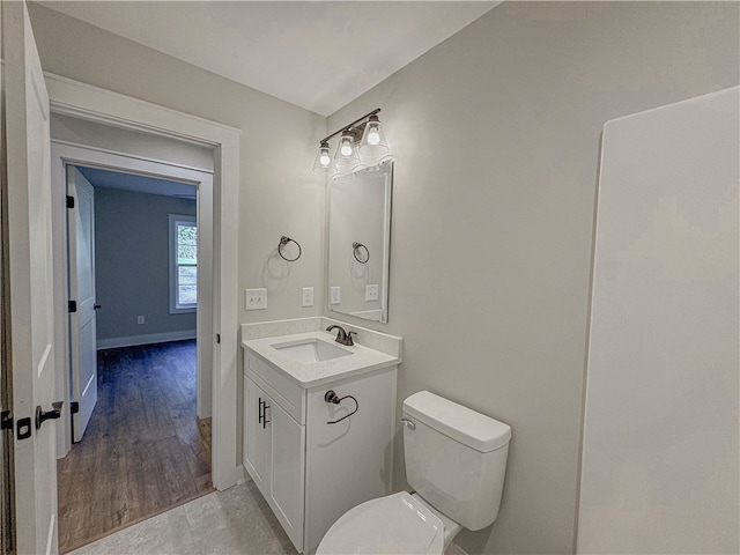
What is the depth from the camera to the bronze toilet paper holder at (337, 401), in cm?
134.8
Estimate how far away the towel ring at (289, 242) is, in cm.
198.1
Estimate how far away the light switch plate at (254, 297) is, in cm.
190.0
